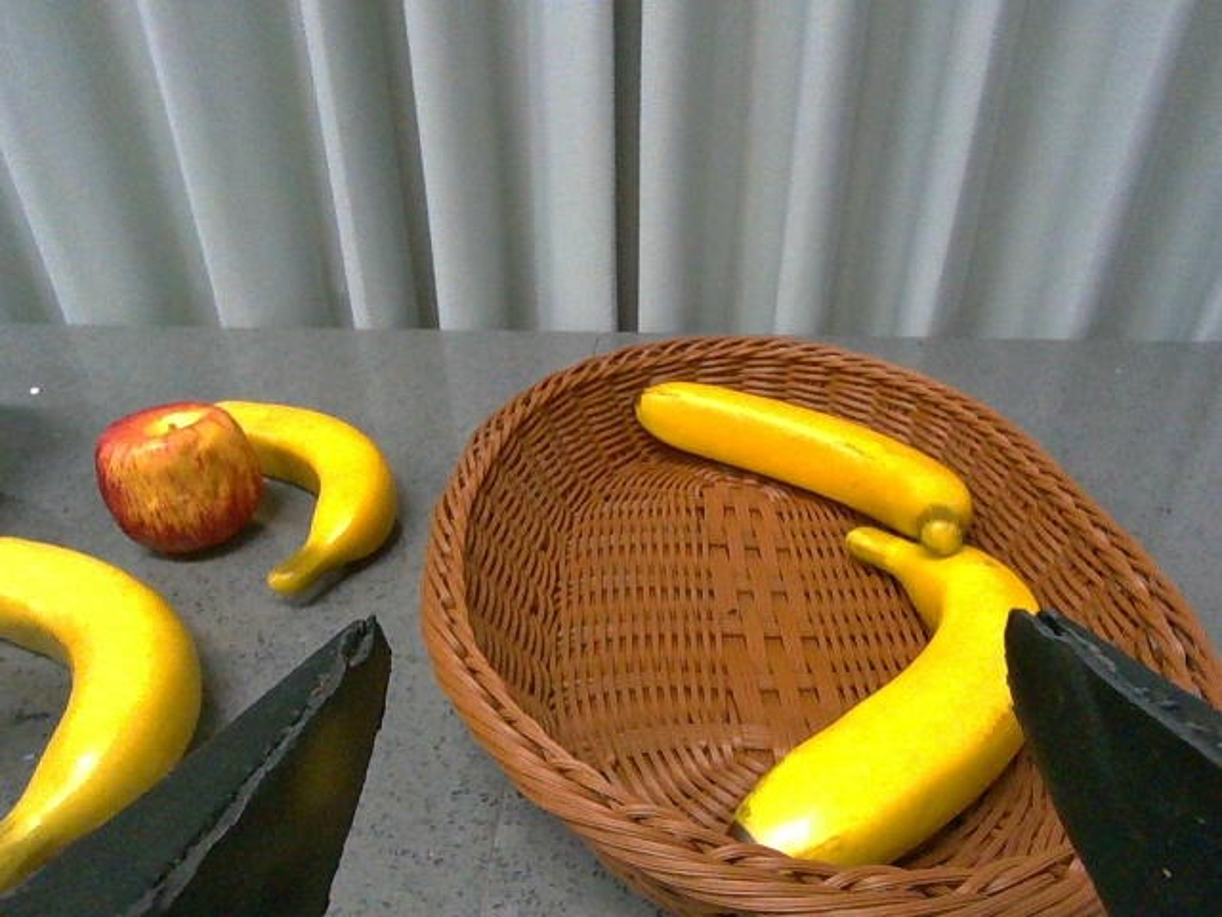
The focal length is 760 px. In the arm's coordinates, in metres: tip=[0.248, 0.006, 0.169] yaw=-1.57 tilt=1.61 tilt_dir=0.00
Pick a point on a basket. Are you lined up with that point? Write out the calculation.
Basket: at (652, 616)
Spot straight below the gripper: below the image
Offset right in the image ≈ 0.006 m
Offset up in the image ≈ 0.180 m
Image right, in the arm's axes = (cos(yaw), sin(yaw)) = (cos(-1.57), sin(-1.57)) = (0.001, -1.000)
Image up, in the arm's axes = (-sin(yaw), cos(yaw)) = (1.000, 0.001)
Move = offset right × image right + offset up × image up = 0.006 × (0.001, -1.000) + 0.180 × (1.000, 0.001) = (0.180, -0.006) m
Target = tip + move = (0.248, 0.006) + (0.180, -0.006) = (0.428, 0.000) m
Length of the move = √(0.180² + (-0.006)²) = 0.180 m
Lined up (within 0.02 m)? 0.180 ≥ 0.02, so no
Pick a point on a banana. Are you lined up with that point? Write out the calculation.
Banana: at (833, 457)
Spot straight below the gripper: below the image
Offset right in the image ≈ 0.099 m
Offset up in the image ≈ 0.254 m
Image right, in the arm's axes = (cos(yaw), sin(yaw)) = (cos(-1.57), sin(-1.57)) = (0.001, -1.000)
Image up, in the arm's axes = (-sin(yaw), cos(yaw)) = (1.000, 0.001)
Move = offset right × image right + offset up × image up = 0.099 × (0.001, -1.000) + 0.254 × (1.000, 0.001) = (0.254, -0.099) m
Target = tip + move = (0.248, 0.006) + (0.254, -0.099) = (0.502, -0.093) m
Length of the move = √(0.254² + (-0.099)²) = 0.273 m
Lined up (within 0.02 m)? 0.273 ≥ 0.02, so no
